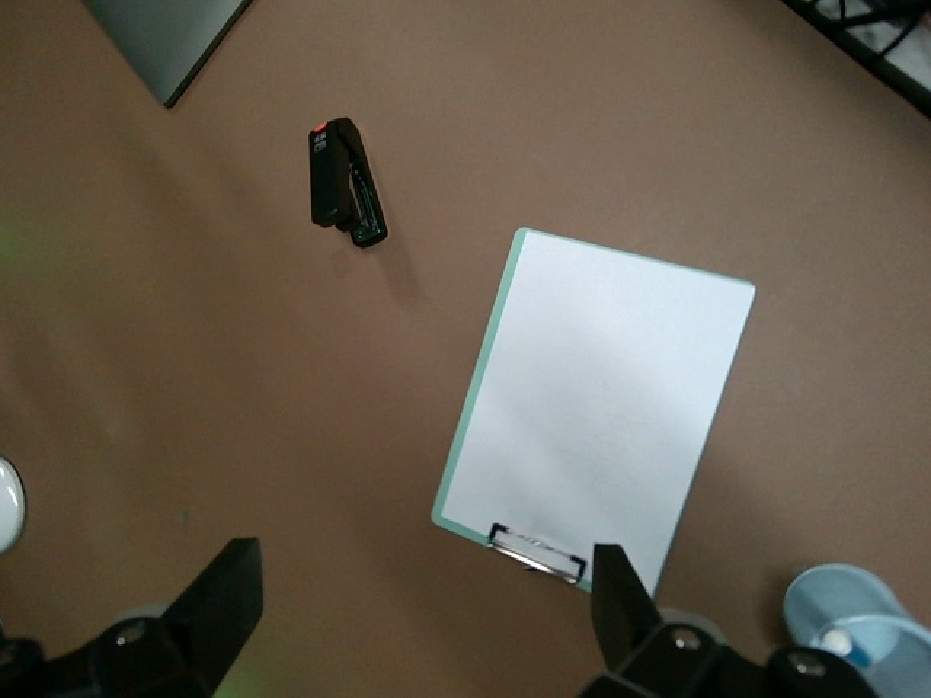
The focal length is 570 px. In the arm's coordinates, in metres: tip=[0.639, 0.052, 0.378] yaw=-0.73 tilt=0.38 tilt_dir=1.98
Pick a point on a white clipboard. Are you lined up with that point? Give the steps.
White clipboard: pixel (608, 348)
Spot straight below the gripper: (593, 429)
Error right in the image: about 0.015 m
Error up in the image: about 0.074 m
Image right, in the arm's axes = (cos(yaw), sin(yaw)) = (cos(-0.73), sin(-0.73)) = (0.745, -0.667)
Image up, in the arm's axes = (-sin(yaw), cos(yaw)) = (0.667, 0.745)
Move = error right * image right + error up * image up = 0.015 * (0.745, -0.667) + 0.074 * (0.667, 0.745) = (0.061, 0.045) m
New position = tip + move = (0.639, 0.052) + (0.061, 0.045) = (0.700, 0.097) m
Length of the move = sqrt(0.061^2 + 0.045^2) = 0.076 m
Lined up (within 0.02 m)? 0.076 >= 0.02, so no
